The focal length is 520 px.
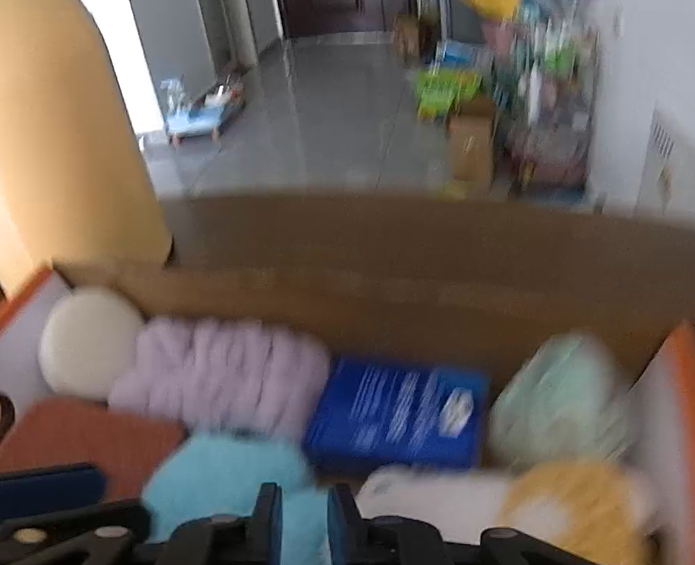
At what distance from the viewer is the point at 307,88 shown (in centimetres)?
311.4

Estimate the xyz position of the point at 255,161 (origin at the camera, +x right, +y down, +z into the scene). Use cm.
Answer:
(-40.8, -56.4, 234.1)

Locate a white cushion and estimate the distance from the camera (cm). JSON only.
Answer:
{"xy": [89, 339], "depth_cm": 23.7}

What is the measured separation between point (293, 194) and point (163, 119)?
2.448 m

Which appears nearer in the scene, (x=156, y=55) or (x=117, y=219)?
(x=117, y=219)

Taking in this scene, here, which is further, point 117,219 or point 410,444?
point 117,219

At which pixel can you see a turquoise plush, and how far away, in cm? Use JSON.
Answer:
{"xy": [224, 484], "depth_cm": 17.3}

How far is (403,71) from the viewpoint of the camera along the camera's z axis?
3.220 m

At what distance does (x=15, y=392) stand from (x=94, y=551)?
202 mm

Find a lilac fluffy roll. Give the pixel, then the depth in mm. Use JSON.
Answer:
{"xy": [224, 374], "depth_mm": 221}

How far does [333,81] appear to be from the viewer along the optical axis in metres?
3.188

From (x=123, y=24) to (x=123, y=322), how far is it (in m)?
2.518

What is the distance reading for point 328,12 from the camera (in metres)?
3.936

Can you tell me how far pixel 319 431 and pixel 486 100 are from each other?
2.010 metres

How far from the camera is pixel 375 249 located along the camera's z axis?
35.2 centimetres

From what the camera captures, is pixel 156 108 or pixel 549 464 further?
pixel 156 108

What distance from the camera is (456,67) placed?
7.783 ft

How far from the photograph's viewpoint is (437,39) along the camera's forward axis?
3.090 meters

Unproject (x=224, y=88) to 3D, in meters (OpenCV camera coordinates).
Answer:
(-0.681, -1.153, 2.855)

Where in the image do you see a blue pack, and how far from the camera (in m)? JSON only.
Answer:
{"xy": [399, 410], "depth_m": 0.214}

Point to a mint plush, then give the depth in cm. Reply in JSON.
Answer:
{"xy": [557, 403], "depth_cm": 17.7}

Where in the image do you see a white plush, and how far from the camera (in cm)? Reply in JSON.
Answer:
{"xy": [433, 494], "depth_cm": 16.2}

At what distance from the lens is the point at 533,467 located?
0.538 feet
